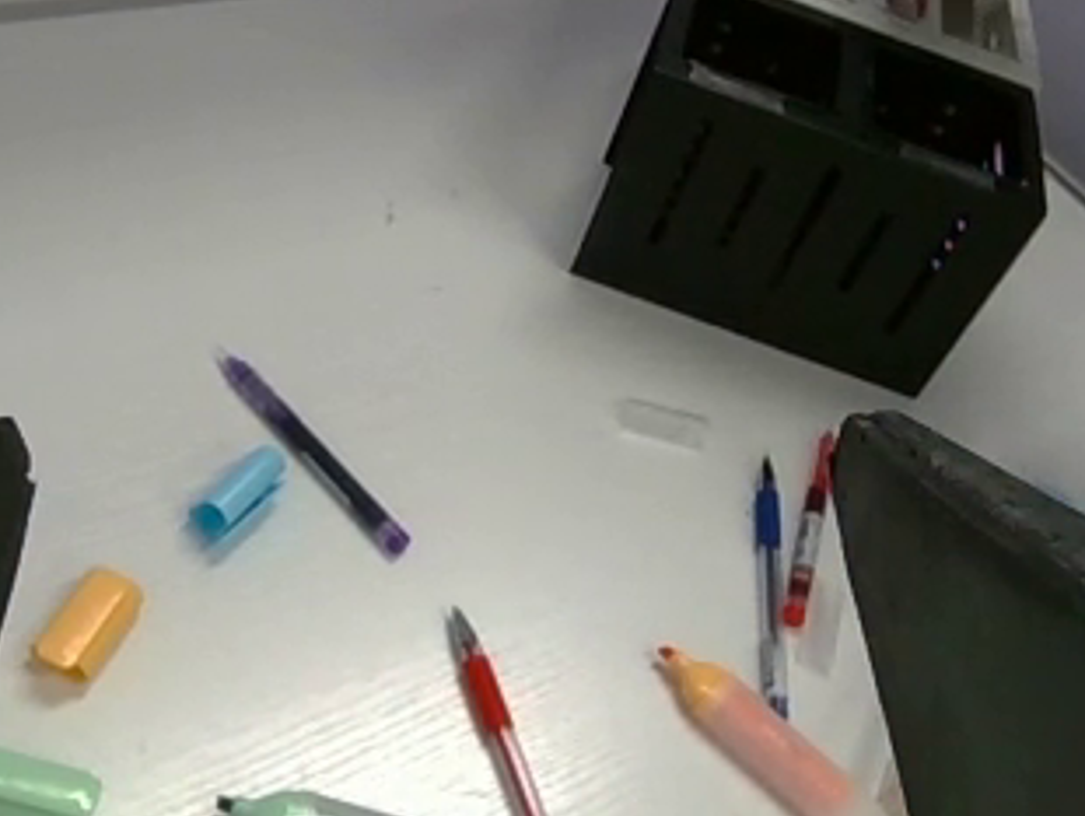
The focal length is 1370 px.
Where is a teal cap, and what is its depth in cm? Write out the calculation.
Location: (239, 499)
Edges: (201, 536), (281, 457)
Apparent span = sqrt((281 - 201)**2 + (536 - 457)**2) = 112 px
True span ~ 4.3 cm
Depth = focal length * true span / apparent span = 1370 * 4.3 / 112 = 52.6 cm
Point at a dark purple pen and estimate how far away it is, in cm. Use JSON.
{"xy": [302, 443], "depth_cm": 55.9}
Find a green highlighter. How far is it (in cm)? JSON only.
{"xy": [22, 796], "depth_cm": 42.1}
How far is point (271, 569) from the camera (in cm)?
51.8
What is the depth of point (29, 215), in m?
0.616
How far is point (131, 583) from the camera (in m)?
0.482
